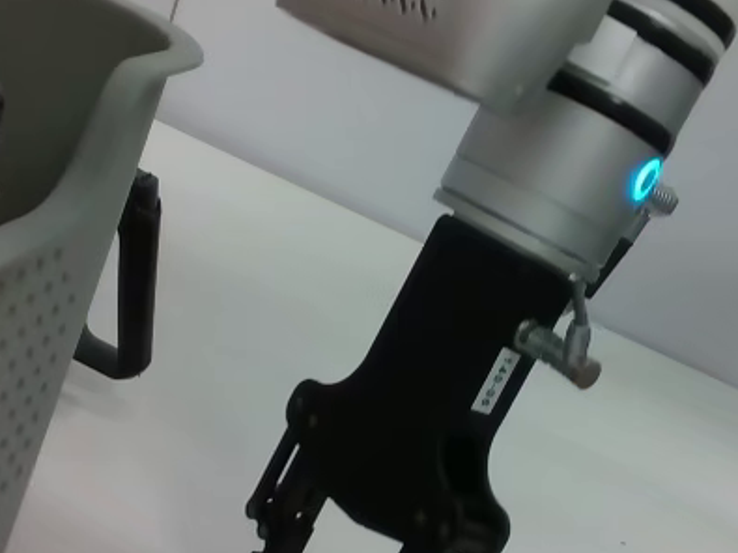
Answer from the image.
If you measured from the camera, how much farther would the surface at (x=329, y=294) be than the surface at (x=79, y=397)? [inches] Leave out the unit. 9.1
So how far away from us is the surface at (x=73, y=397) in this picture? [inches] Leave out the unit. 20.2
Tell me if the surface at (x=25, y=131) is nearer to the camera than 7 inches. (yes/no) No.
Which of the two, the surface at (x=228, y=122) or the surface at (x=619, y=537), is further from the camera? surface at (x=228, y=122)
